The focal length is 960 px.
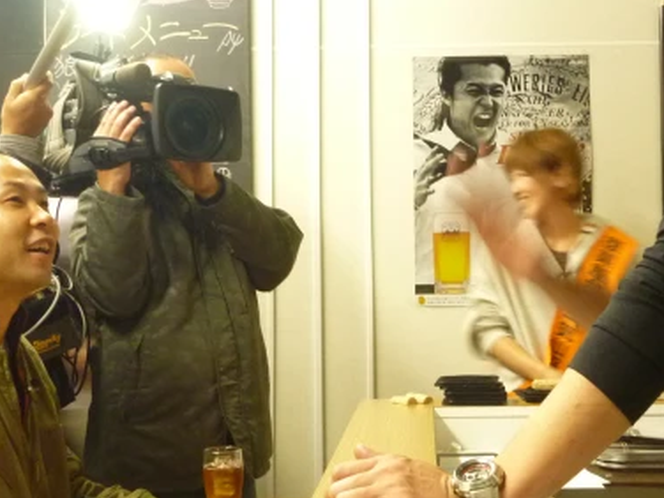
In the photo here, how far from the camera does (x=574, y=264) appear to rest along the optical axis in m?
2.56

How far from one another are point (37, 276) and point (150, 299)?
54 centimetres

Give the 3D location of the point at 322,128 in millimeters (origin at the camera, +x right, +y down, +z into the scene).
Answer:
(-24, -326, 2591)

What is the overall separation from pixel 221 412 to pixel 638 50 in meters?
1.46

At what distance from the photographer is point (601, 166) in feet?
8.30

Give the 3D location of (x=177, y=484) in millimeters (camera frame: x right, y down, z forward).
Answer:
(-395, 608, 2501)

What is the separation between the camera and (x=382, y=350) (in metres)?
2.59

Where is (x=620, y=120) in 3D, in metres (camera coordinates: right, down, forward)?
(0.78, -0.34, 2.52)

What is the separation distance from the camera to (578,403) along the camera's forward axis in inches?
28.7

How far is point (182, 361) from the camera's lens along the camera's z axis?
2496 mm

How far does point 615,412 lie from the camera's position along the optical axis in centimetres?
72

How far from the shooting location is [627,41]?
2.51 meters

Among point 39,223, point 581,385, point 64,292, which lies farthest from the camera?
point 64,292

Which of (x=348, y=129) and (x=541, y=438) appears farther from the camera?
(x=348, y=129)

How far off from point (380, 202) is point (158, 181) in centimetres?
58

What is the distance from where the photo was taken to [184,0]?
8.47 ft

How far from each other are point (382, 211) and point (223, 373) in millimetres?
601

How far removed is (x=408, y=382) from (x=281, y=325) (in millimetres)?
377

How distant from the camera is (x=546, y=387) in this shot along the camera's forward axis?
2290 mm

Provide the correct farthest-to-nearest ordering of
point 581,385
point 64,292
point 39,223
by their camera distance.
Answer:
point 64,292 > point 39,223 > point 581,385

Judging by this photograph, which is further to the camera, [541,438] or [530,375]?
[530,375]

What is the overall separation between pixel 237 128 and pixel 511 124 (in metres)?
0.73

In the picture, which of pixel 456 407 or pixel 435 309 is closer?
pixel 456 407
